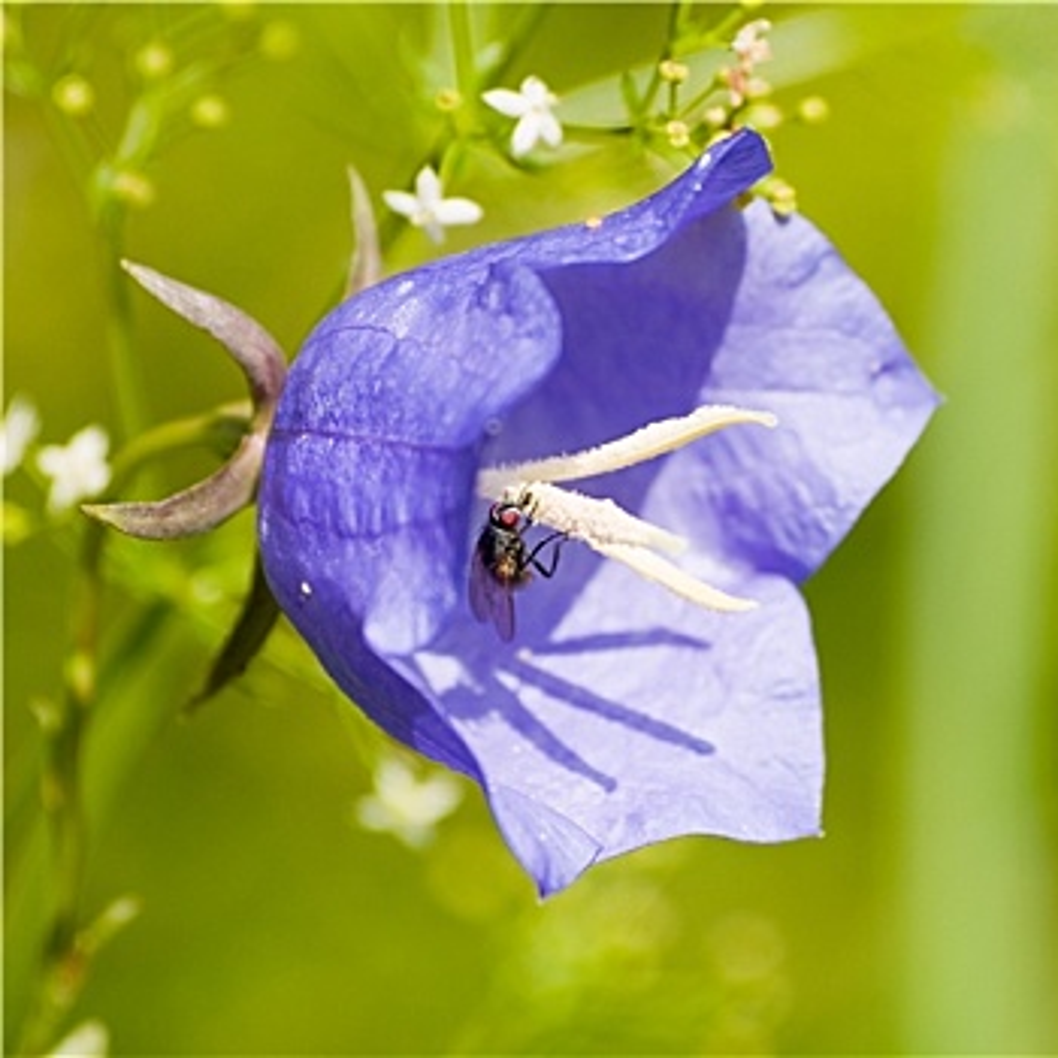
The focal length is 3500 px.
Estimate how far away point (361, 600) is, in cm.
15.8
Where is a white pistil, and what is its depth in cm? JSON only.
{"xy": [609, 515], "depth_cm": 16.5}
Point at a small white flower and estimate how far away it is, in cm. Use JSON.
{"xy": [409, 802], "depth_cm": 18.6}
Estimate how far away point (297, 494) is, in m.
0.158
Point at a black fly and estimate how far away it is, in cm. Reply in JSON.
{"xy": [506, 566], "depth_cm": 17.0}
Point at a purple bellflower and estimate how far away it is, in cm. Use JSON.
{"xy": [600, 627], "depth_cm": 17.5}
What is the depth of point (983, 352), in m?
0.242
